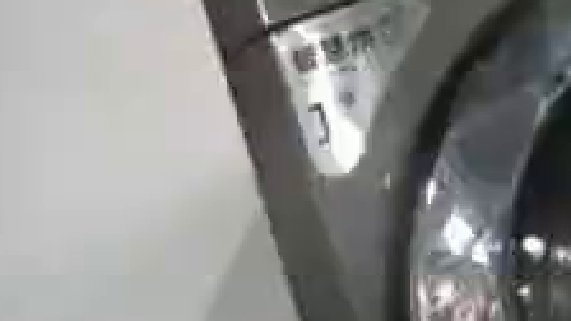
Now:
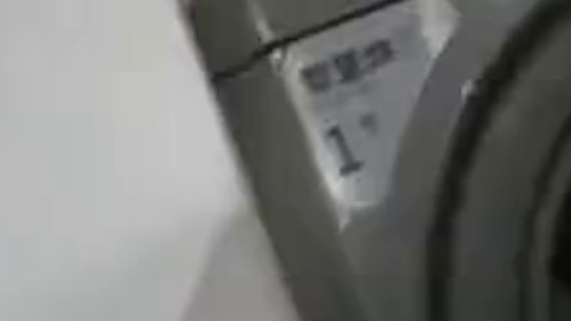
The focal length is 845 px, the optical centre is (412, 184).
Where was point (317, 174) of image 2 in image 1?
[302, 147]
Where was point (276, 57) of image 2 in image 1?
[272, 39]
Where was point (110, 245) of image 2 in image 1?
[167, 194]
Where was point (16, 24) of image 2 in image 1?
out of view
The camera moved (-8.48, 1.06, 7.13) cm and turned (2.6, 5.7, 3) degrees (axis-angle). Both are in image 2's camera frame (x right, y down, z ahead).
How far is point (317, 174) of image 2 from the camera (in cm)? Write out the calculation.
Match in image 1: (302, 147)
Lens distortion: small
With the camera's turn undone = (302, 147) rotated by (-2.6, -5.7, -3) degrees = (214, 193)
Parallax in x = 214 - 317 = -103 px
Pixels from centre = 214 - 412 = -198 px
Depth = (focal length · move right - pixels from centre · move ahead) / parallax = (845 · (-8.48) - (-198) · 7.13) / (-103) = (-7165.6 - (-1411.74)) / (-103) = -5753.86 / (-103) = 55.9 cm
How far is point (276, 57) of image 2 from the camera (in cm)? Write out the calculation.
Match in image 1: (272, 39)
Lens distortion: small
With the camera's turn undone = (272, 39) rotated by (-2.6, -5.7, -3) degrees = (179, 85)
Parallax in x = 179 - 276 = -97 px
Pixels from centre = 179 - 412 = -233 px
Depth = (focal length · move right - pixels from centre · move ahead) / parallax = (845 · (-8.48) - (-233) · 7.13) / (-97) = (-7165.6 - (-1661.29)) / (-97) = -5504.31 / (-97) = 56.7 cm
